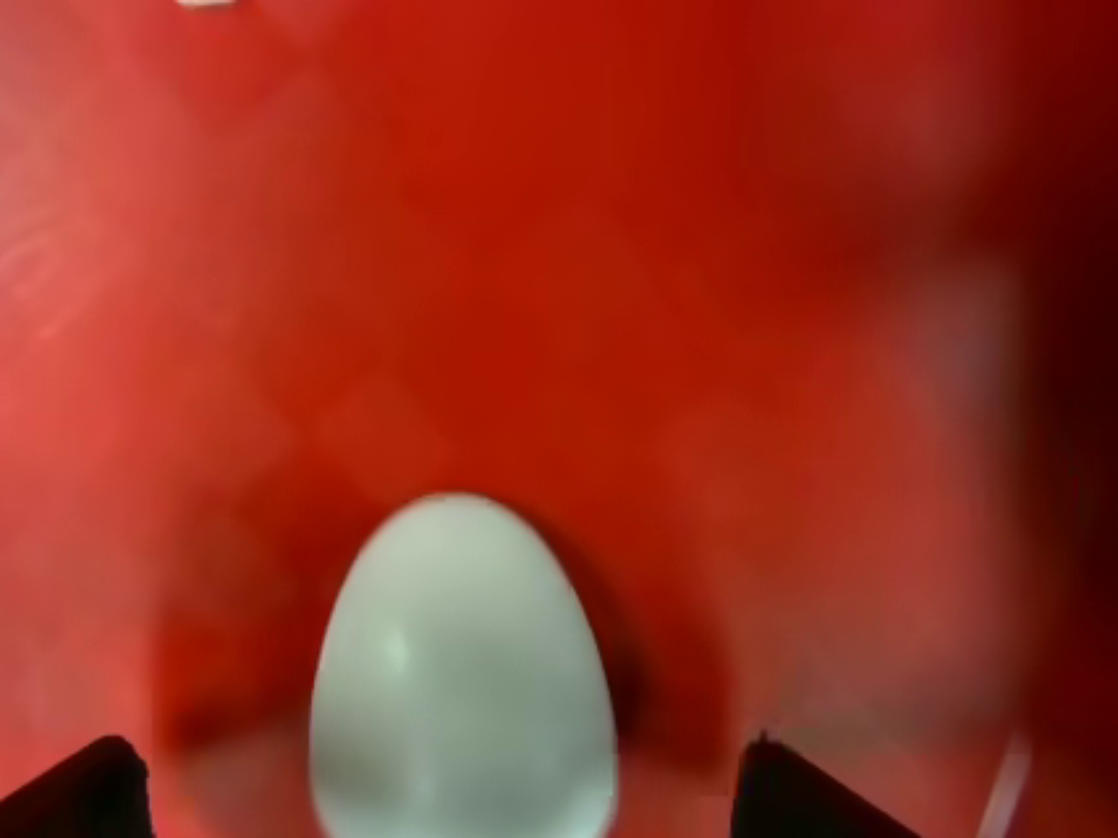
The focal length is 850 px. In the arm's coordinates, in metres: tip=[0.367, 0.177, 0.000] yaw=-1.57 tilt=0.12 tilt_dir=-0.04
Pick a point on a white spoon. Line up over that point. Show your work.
White spoon: pixel (464, 776)
Going straight down, the gripper lands at: (435, 776)
Offset right in the image ≈ 0.004 m
Offset up in the image ≈ 0.000 m
Image right, in the arm's axes = (cos(yaw), sin(yaw)) = (cos(-1.57), sin(-1.57)) = (0.001, -1.000)
Image up, in the arm's axes = (-sin(yaw), cos(yaw)) = (1.000, 0.001)
Move = offset right · image right + offset up · image up = 0.004 · (0.001, -1.000) + 0.000 · (1.000, 0.001) = (0.000, -0.004) m
Target = tip + move = (0.367, 0.177) + (0.000, -0.004) = (0.367, 0.173) m
Distance to move = √(0.000² + (-0.004)²) = 0.004 m
Already lined up (within 0.02 m)? 0.004 < 0.02, so yes
